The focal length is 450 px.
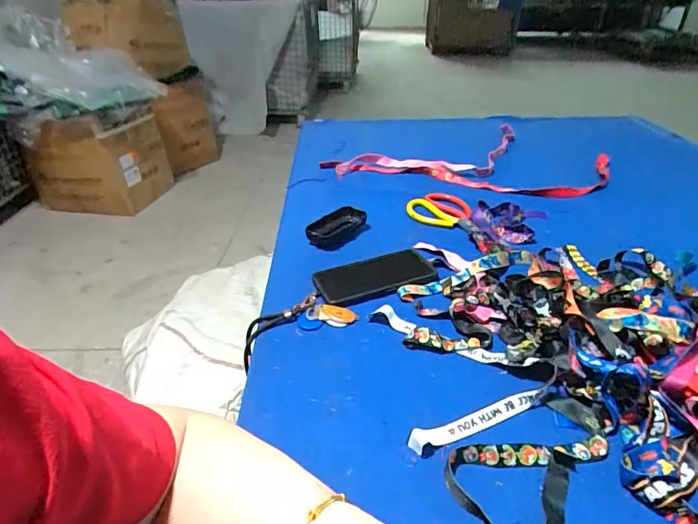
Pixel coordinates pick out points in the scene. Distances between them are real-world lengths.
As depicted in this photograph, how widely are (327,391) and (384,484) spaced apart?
114 mm

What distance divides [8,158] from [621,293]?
2.745m

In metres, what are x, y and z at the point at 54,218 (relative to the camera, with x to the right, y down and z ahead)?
(-1.561, -0.227, 2.502)

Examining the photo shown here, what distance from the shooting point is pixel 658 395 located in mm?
414

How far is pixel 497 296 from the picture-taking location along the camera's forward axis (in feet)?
1.798

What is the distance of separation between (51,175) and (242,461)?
269.9 centimetres

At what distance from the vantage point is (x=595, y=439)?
1.312 ft

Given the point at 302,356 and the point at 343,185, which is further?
the point at 343,185

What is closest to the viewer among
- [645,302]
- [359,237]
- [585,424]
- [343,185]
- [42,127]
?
[585,424]

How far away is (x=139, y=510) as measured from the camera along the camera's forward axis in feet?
0.968

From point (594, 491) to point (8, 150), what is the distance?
2.780m

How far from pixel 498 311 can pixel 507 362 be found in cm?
8.0

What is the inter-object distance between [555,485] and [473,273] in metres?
0.304

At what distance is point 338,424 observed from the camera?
43.6 cm

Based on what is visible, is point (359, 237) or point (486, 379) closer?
point (486, 379)

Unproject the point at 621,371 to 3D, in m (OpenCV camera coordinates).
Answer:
(0.262, 0.105, 0.419)

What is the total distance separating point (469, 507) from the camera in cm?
35.6

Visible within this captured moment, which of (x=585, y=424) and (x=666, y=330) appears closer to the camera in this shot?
(x=585, y=424)

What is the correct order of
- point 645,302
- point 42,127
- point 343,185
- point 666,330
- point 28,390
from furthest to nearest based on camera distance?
point 42,127 > point 343,185 > point 645,302 > point 666,330 > point 28,390

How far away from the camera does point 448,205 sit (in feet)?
2.699

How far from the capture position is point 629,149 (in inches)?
46.14

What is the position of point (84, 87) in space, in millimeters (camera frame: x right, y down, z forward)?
(-1177, -778, 2120)

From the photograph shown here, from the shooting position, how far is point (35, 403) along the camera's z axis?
0.750ft
